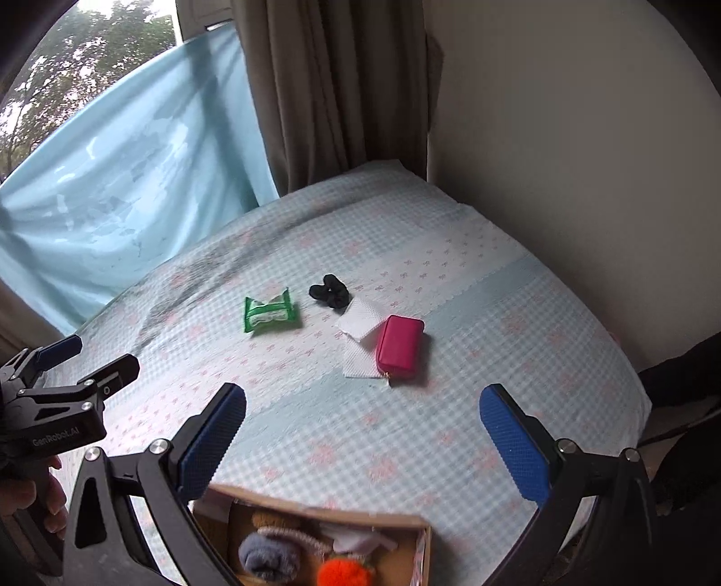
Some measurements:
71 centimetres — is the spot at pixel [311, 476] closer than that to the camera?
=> Yes.
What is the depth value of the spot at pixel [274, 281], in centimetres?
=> Close to 58.9 centimetres.
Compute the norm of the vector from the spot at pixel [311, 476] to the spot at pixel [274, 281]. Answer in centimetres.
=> ~40.7 centimetres
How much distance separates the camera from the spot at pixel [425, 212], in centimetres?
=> Roughly 67.6 centimetres from the viewpoint.
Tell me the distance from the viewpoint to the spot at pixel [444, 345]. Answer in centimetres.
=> 46.8 centimetres, roughly.
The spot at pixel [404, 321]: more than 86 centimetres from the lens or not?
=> No.
